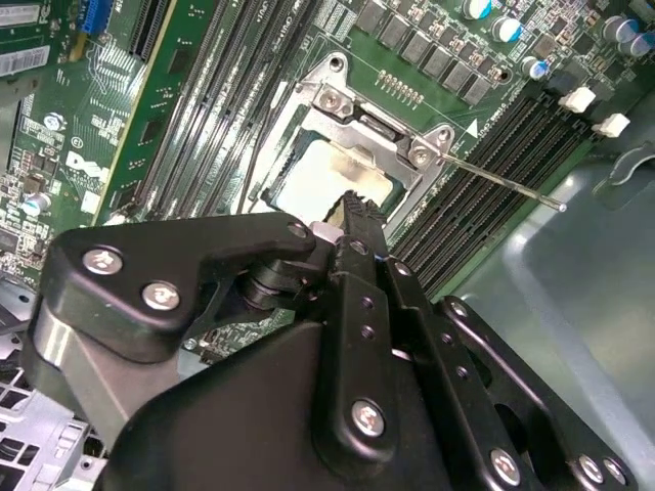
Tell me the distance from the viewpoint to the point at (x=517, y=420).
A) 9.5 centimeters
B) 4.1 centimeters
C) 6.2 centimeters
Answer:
A
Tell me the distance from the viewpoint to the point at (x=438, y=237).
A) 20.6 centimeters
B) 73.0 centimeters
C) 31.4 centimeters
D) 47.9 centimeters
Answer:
A
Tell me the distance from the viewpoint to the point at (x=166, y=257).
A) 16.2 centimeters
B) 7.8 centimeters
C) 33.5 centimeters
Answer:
B
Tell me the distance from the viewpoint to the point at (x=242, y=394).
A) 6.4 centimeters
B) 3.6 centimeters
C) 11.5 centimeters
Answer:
A
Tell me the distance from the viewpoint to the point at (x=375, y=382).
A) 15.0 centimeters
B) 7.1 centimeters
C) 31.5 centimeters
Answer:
B
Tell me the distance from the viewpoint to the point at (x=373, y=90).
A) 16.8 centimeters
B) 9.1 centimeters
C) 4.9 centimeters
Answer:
A
